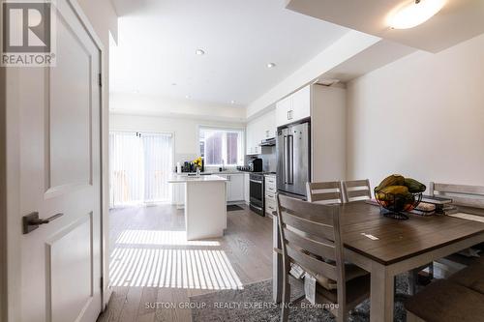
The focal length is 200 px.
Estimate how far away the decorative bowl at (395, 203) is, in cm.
134.5
